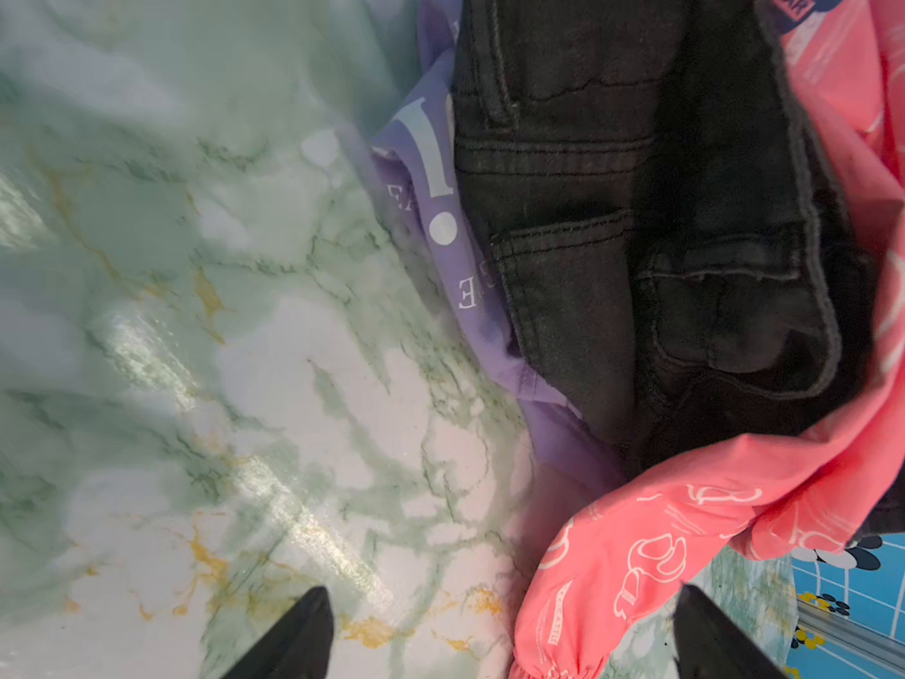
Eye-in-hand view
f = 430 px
Q1. Suppose two grippers wait at opposite side edges of the image. Which one, left or right, has the shorter reach to the black garment at pixel (627, 201)?
A1. right

Q2. Should a rope on the black garment at pixel (627, 201) be pulled leftwards to centre it in the frame?
A2. yes

Q3. If the robot was trying to centre the coral-pink garment at pixel (659, 536), did its aim overshoot to the right?
A3. no

